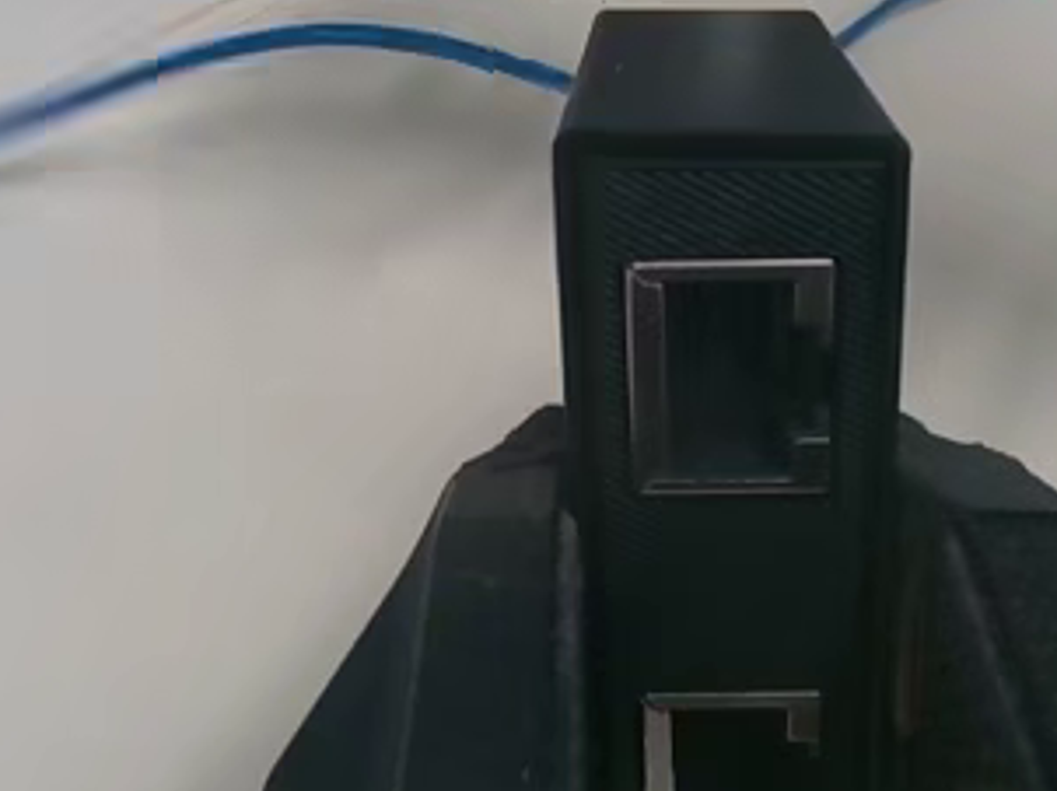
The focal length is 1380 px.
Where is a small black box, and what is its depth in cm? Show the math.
Position in the image: (733, 173)
Opposite edges: (572, 481), (890, 481)
Span in pixels = 890 - 572 = 318 px
True span ~ 1.8 cm
Depth = focal length * true span / span in pixels = 1380 * 1.8 / 318 = 7.8 cm
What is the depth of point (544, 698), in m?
0.07
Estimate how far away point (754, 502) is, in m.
0.08
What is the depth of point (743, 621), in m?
0.08
